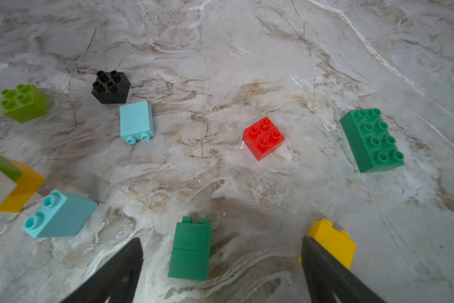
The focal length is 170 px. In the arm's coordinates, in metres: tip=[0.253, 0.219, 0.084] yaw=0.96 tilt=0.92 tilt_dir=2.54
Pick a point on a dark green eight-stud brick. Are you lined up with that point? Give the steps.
Dark green eight-stud brick: at (372, 141)
Where the gripper would land, going straight down: (225, 244)
Gap right in the image ≈ 0.153 m
Gap up in the image ≈ 0.090 m
Image right, in the arm's axes = (cos(yaw), sin(yaw)) = (cos(0.96), sin(0.96)) = (0.574, 0.819)
Image up, in the arm's axes = (-sin(yaw), cos(yaw)) = (-0.819, 0.574)
Move = gap right × image right + gap up × image up = 0.153 × (0.574, 0.819) + 0.090 × (-0.819, 0.574) = (0.014, 0.177) m
Goal = tip + move = (0.253, 0.219) + (0.014, 0.177) = (0.267, 0.396) m
Distance to move = √(0.014² + 0.177²) = 0.178 m
Lined up (within 0.02 m)? 0.178 ≥ 0.02, so no
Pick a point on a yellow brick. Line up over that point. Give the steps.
Yellow brick: at (334, 243)
Where the gripper would land, going straight down: (225, 244)
Gap right in the image ≈ 0.092 m
Gap up in the image ≈ 0.002 m
Image right, in the arm's axes = (cos(yaw), sin(yaw)) = (cos(0.96), sin(0.96)) = (0.574, 0.819)
Image up, in the arm's axes = (-sin(yaw), cos(yaw)) = (-0.819, 0.574)
Move = gap right × image right + gap up × image up = 0.092 × (0.574, 0.819) + 0.002 × (-0.819, 0.574) = (0.051, 0.076) m
Goal = tip + move = (0.253, 0.219) + (0.051, 0.076) = (0.304, 0.295) m
Distance to move = √(0.051² + 0.076²) = 0.092 m
Lined up before moving (within 0.02 m)? 0.092 ≥ 0.02, so no
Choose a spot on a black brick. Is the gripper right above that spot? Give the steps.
Black brick: at (111, 87)
Where the gripper would land, going straight down: (225, 244)
Gap right in the image ≈ -0.133 m
Gap up in the image ≈ 0.152 m
Image right, in the arm's axes = (cos(yaw), sin(yaw)) = (cos(0.96), sin(0.96)) = (0.574, 0.819)
Image up, in the arm's axes = (-sin(yaw), cos(yaw)) = (-0.819, 0.574)
Move = gap right × image right + gap up × image up = -0.133 × (0.574, 0.819) + 0.152 × (-0.819, 0.574) = (-0.201, -0.022) m
Goal = tip + move = (0.253, 0.219) + (-0.201, -0.022) = (0.052, 0.197) m
Distance to move = √((-0.201)² + (-0.022)²) = 0.202 m
Lined up (within 0.02 m)? 0.202 ≥ 0.02, so no
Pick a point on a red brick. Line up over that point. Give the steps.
Red brick: at (263, 138)
Where the gripper would land, going straight down: (225, 244)
Gap right in the image ≈ 0.040 m
Gap up in the image ≈ 0.090 m
Image right, in the arm's axes = (cos(yaw), sin(yaw)) = (cos(0.96), sin(0.96)) = (0.574, 0.819)
Image up, in the arm's axes = (-sin(yaw), cos(yaw)) = (-0.819, 0.574)
Move = gap right × image right + gap up × image up = 0.040 × (0.574, 0.819) + 0.090 × (-0.819, 0.574) = (-0.051, 0.084) m
Goal = tip + move = (0.253, 0.219) + (-0.051, 0.084) = (0.202, 0.303) m
Distance to move = √((-0.051)² + 0.084²) = 0.098 m
Lined up before moving (within 0.02 m)? 0.098 ≥ 0.02, so no
